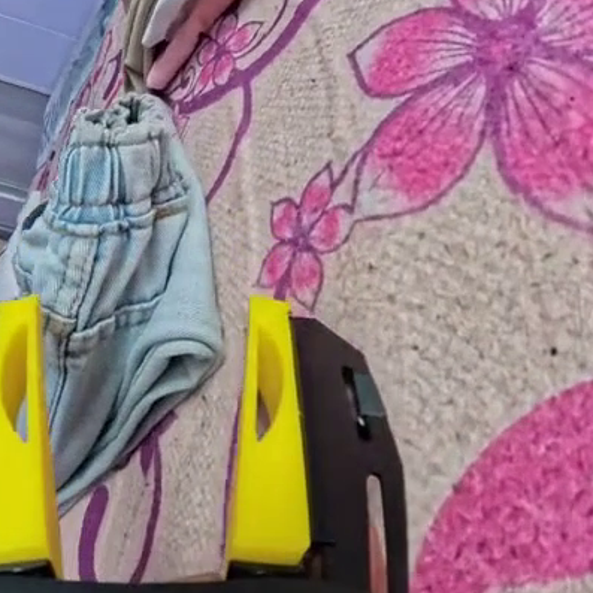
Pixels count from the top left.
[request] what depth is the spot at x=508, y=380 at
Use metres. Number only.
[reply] 0.097
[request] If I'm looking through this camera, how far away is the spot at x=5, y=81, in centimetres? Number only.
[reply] 124.6
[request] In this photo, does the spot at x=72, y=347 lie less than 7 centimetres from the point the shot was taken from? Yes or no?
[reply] No.
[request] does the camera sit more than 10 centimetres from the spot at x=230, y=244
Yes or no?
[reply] Yes.
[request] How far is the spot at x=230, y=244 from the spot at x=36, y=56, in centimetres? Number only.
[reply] 156.5
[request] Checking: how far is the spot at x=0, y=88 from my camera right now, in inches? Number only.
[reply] 50.3
